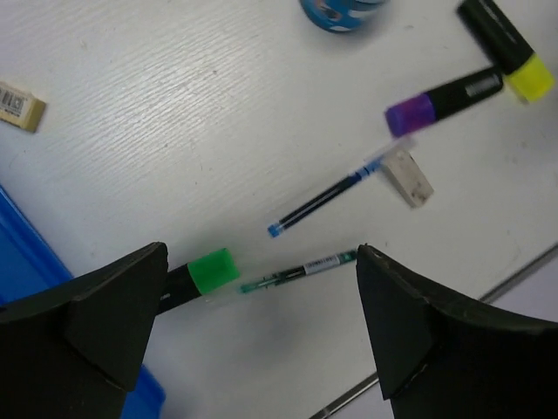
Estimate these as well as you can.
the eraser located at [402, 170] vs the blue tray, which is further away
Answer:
the eraser
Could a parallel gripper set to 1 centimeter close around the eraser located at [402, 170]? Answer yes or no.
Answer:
no
